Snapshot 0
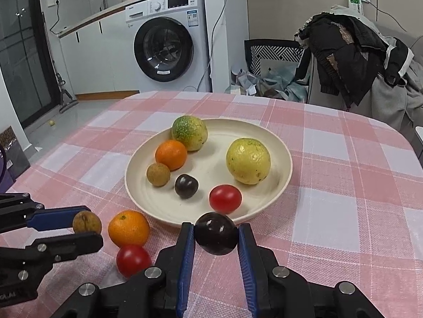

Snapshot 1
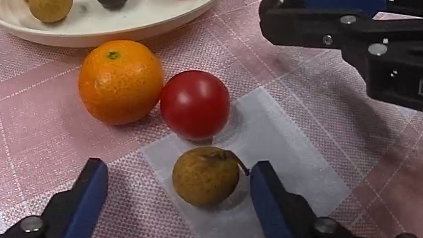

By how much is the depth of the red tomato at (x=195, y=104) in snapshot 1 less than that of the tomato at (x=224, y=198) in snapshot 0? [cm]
6.5 cm
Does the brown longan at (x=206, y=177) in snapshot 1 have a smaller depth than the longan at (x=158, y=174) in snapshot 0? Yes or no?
Yes
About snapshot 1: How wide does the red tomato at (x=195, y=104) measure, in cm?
3.1 cm
